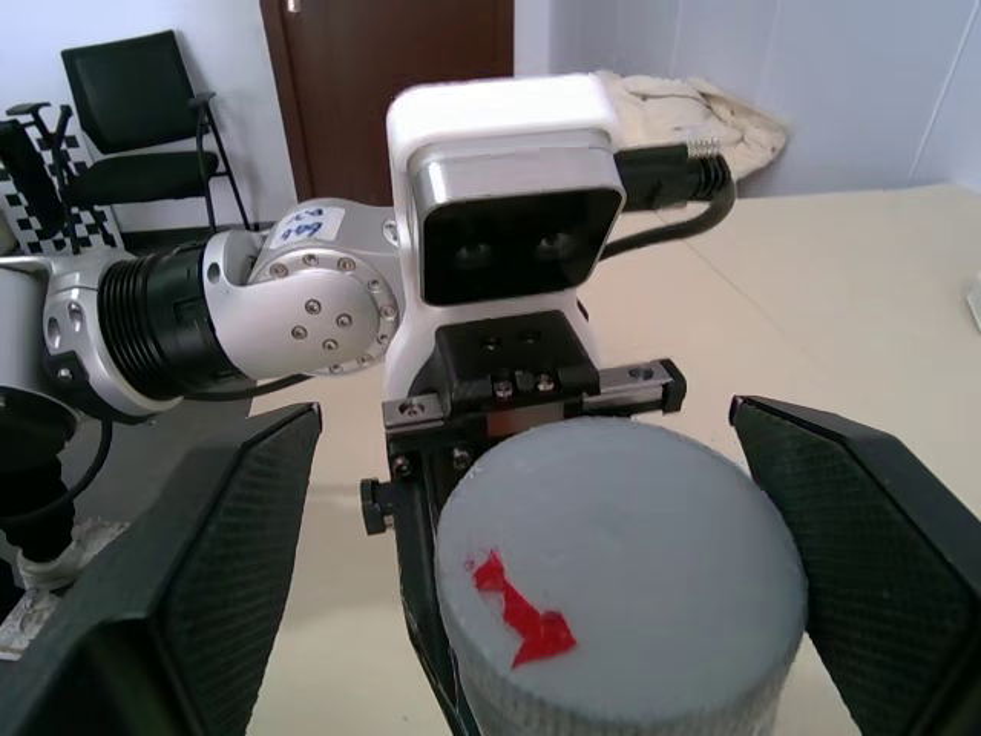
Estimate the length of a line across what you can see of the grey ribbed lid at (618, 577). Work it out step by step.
Real size ≈ 4.6 cm
Endpoints: (436, 577), (803, 577)
Size in the image = 803 - 436 = 367 px
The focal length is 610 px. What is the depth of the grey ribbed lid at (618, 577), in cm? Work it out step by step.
Depth = focal length * real size / size in the image = 610 * 4.6 / 367 = 7.6 cm
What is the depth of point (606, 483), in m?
0.086
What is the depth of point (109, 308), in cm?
21.9
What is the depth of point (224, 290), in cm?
21.3
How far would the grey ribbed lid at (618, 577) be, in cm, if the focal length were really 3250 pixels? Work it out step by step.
Depth = focal length * real size / size in the image = 3250 * 4.6 / 367 = 40.7 cm
